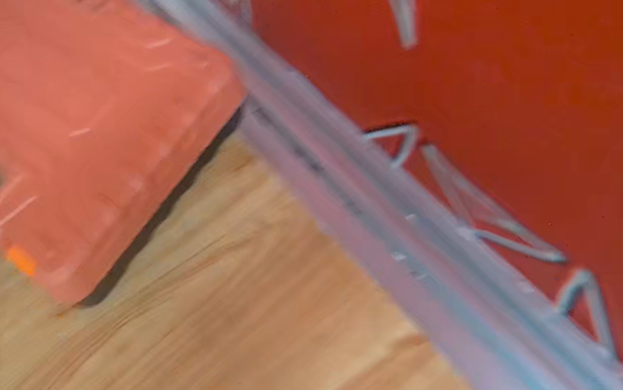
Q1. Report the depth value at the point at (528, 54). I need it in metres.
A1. Its depth is about 0.239 m.

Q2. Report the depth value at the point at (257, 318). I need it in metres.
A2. Its depth is about 0.296 m.

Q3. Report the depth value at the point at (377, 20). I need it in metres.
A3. Its depth is about 0.312 m.

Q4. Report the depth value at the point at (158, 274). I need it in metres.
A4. Its depth is about 0.314 m.

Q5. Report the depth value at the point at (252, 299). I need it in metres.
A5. Its depth is about 0.303 m.

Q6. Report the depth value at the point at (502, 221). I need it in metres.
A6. Its depth is about 0.322 m.

